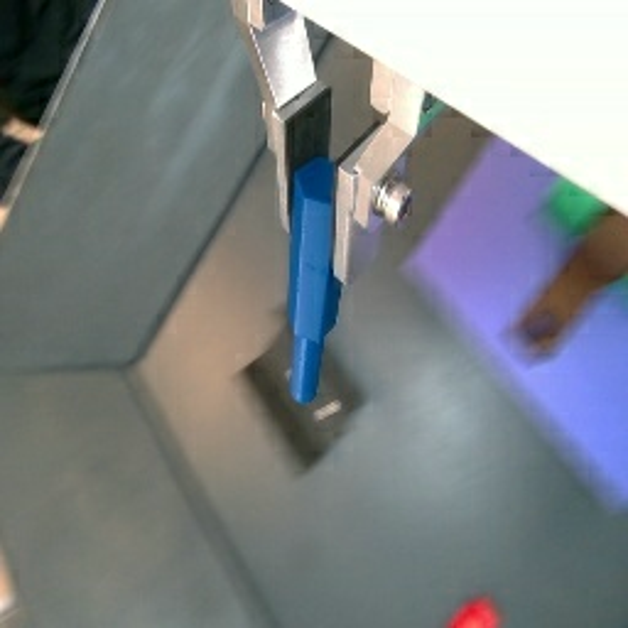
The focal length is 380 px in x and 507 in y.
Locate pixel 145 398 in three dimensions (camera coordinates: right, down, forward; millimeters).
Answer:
(-236, 94, 558)

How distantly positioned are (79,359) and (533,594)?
59.5 centimetres

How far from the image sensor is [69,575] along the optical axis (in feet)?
1.452

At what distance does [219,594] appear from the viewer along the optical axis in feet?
1.524

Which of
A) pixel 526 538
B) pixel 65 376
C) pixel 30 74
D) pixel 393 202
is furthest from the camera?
pixel 30 74

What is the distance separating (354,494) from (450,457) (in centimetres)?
11.0

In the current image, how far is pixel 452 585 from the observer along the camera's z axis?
1.276ft

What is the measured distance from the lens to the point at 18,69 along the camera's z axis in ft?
2.473

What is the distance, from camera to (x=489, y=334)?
34.1 cm

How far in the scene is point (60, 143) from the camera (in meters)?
0.458

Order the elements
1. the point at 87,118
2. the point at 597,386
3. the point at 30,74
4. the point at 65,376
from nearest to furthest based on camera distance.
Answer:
the point at 597,386
the point at 87,118
the point at 65,376
the point at 30,74

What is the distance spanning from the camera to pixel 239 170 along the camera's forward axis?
1.654 feet

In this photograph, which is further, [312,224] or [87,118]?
[87,118]

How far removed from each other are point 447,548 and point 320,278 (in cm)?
34.2

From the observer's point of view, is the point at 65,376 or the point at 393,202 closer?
the point at 393,202

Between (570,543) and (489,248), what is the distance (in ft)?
0.720

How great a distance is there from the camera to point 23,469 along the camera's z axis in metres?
0.481

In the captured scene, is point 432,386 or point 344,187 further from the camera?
point 432,386

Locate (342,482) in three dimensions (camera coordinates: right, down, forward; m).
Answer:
(0.040, 0.146, 0.440)

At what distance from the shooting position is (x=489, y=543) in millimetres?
378

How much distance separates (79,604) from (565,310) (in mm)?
548

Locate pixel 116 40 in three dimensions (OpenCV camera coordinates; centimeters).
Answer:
(-21.9, -23.5, 43.5)

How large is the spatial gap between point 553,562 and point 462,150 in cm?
31.9
